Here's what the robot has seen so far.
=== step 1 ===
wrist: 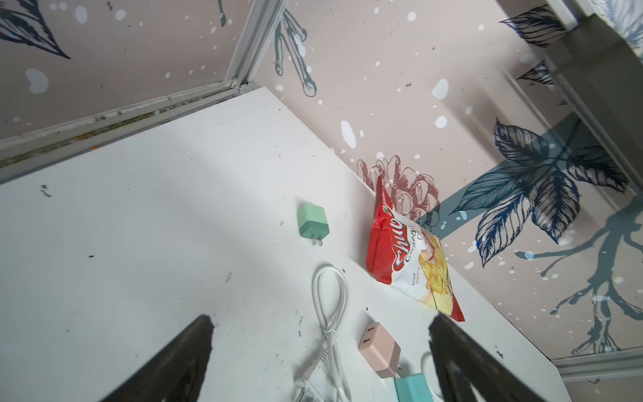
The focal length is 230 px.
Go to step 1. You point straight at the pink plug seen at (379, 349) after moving 7.7cm right and 20.3cm down.
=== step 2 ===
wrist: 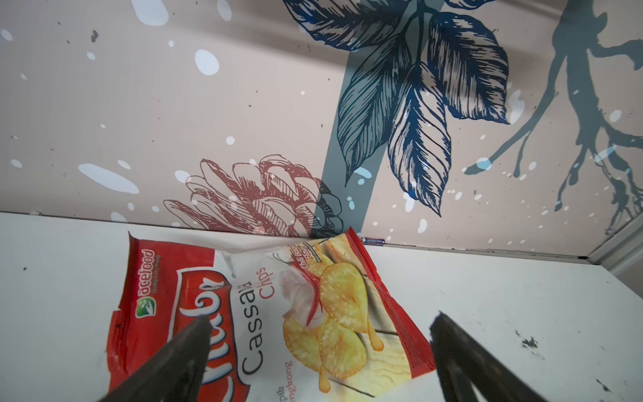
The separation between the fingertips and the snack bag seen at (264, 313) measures 12.3cm.
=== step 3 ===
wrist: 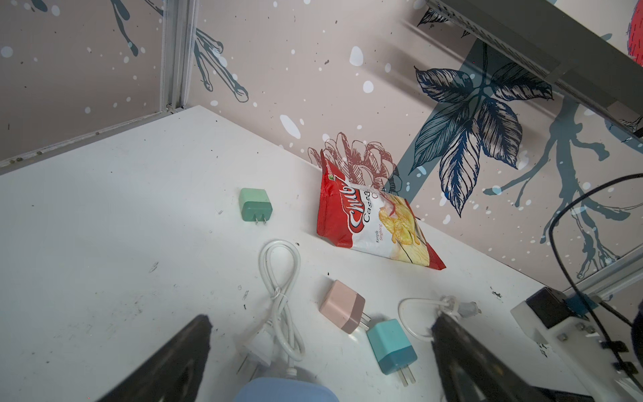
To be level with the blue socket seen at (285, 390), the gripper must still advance 3.8cm.
